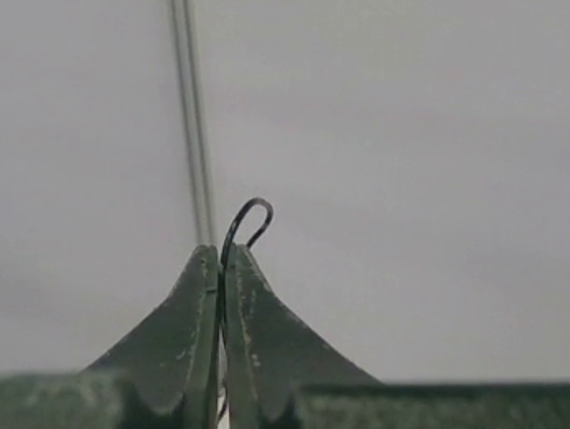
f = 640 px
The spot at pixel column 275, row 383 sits 75 millimeters from the camera.
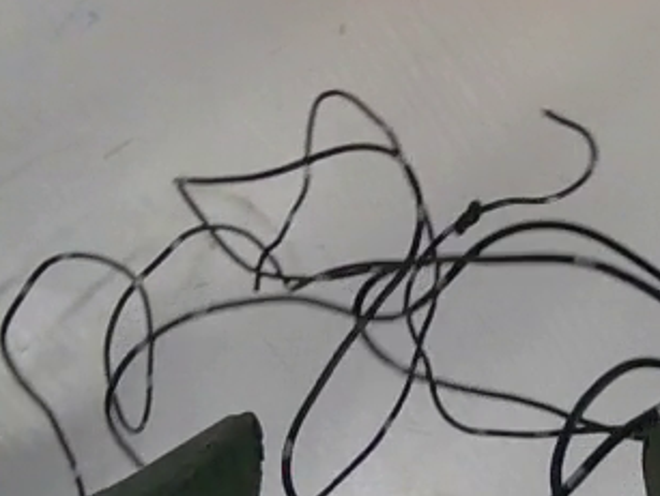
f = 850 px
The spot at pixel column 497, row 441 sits 284 millimeters from the camera.
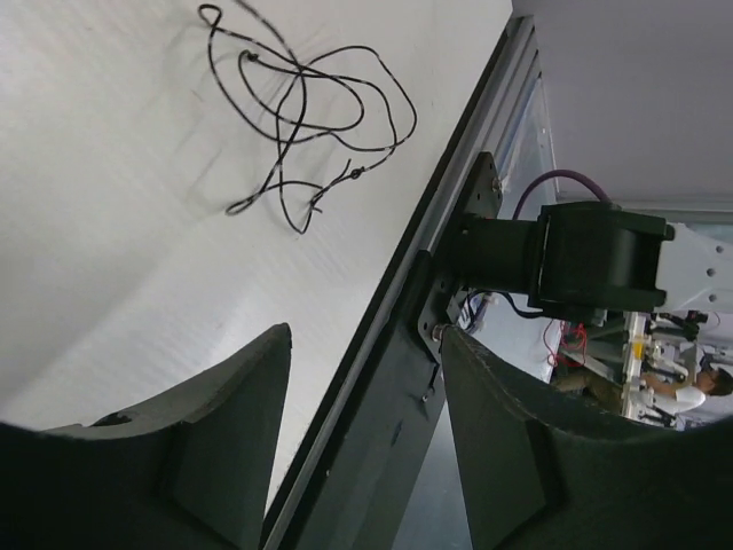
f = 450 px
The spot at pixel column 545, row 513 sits 63 millimeters from the camera.
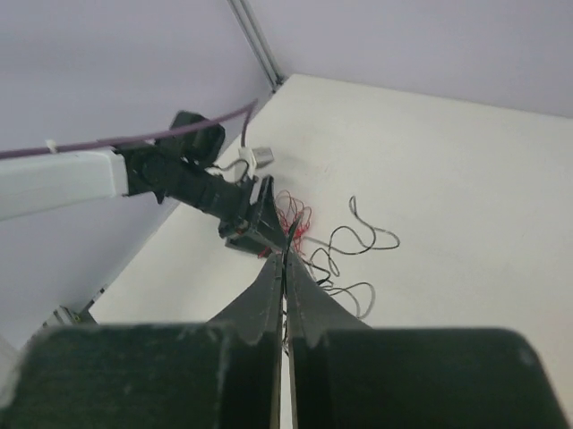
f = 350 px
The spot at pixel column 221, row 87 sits 810 millimeters from the camera.
